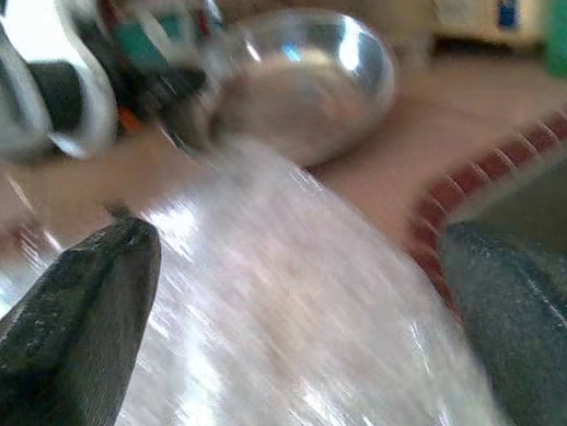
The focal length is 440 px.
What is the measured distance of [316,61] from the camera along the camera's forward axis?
0.398 meters

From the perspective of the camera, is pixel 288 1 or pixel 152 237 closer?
pixel 152 237

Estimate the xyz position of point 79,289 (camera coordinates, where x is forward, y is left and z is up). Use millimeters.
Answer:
(65, 30, -11)

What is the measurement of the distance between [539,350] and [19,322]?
7.6 centimetres

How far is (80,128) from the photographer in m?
0.240

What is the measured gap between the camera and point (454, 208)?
0.215m

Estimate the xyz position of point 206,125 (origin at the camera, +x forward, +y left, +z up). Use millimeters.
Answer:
(359, 63, 72)

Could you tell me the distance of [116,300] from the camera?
72 mm

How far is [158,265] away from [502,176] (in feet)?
0.643

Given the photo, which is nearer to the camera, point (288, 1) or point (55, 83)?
point (55, 83)

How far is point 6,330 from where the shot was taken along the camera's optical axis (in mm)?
59

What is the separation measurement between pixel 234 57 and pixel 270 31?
41mm

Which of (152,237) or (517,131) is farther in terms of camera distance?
(517,131)

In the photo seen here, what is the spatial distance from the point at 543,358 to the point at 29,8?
0.284m

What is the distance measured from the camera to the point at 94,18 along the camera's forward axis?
0.246 m

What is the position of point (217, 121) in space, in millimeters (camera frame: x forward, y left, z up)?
(388, 59, 81)

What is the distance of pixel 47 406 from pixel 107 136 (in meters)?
0.212

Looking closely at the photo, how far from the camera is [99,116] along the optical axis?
0.236 m

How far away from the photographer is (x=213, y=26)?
1.340ft

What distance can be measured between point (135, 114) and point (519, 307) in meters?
0.232

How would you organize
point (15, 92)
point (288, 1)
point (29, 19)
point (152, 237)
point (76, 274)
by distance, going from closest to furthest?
point (76, 274) < point (152, 237) < point (15, 92) < point (29, 19) < point (288, 1)

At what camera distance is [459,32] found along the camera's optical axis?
0.378m

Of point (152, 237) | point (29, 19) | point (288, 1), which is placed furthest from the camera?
point (288, 1)
